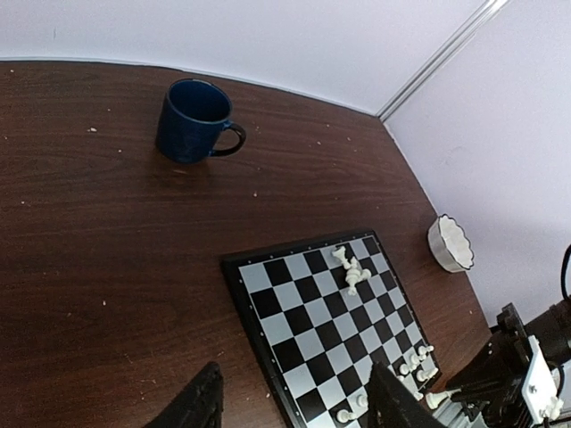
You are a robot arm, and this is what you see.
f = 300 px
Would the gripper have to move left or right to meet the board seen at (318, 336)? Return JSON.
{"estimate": "right"}
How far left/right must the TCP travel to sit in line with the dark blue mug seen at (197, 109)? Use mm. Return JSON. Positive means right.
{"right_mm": -141}
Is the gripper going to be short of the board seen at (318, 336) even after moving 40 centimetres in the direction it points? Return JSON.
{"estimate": false}
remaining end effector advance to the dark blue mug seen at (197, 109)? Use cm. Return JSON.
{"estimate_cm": 35.8}
